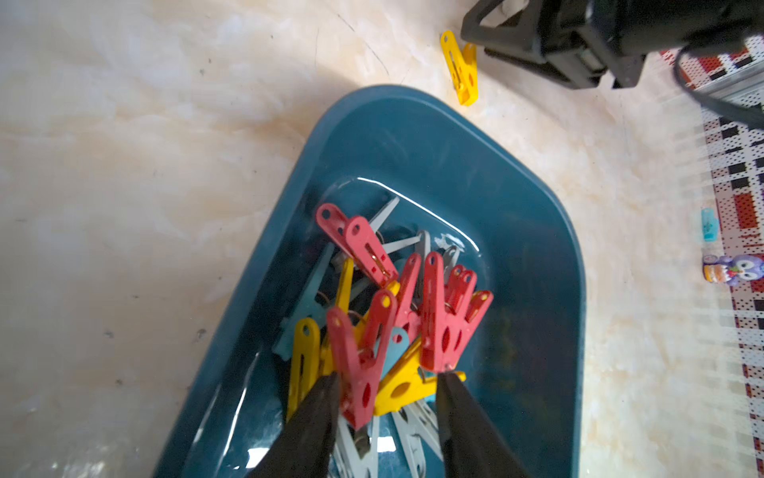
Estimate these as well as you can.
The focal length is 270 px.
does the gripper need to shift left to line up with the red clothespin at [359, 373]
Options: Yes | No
Yes
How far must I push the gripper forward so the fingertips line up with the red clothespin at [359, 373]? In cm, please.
1.3cm
